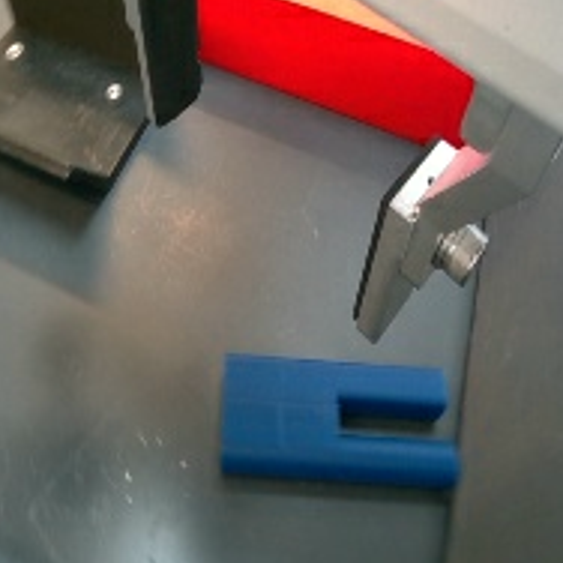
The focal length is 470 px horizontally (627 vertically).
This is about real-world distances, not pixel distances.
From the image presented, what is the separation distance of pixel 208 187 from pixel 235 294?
5.9cm

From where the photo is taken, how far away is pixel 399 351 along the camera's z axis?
0.24 m

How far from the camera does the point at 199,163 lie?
28.1cm

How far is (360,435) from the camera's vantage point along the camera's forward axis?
0.669ft

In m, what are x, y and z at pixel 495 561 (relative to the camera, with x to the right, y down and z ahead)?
(0.078, 0.077, 0.177)

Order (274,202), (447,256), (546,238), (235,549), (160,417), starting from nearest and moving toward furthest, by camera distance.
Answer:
(447,256) → (235,549) → (160,417) → (546,238) → (274,202)

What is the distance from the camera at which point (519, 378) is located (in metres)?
0.21

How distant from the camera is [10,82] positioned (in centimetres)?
28.5

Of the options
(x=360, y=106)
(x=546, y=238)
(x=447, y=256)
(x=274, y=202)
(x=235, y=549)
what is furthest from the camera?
(x=360, y=106)

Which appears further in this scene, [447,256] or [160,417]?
[160,417]

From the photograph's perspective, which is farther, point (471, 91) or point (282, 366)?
point (471, 91)

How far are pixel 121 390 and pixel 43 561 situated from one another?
0.06 metres

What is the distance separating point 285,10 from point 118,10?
10.2 cm

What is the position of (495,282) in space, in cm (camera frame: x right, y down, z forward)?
(10.8, 0.1, 24.5)

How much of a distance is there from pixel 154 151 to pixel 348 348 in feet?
0.48

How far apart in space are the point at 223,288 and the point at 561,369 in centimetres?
15.3

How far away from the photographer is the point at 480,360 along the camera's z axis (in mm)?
226

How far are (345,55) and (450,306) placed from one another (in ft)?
0.42

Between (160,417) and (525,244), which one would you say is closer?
(160,417)

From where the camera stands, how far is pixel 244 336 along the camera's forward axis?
232 mm

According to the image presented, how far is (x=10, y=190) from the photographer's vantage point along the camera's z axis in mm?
257

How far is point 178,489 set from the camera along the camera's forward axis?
19.7 cm

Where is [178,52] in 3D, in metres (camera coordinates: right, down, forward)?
(-0.035, -0.058, 0.154)
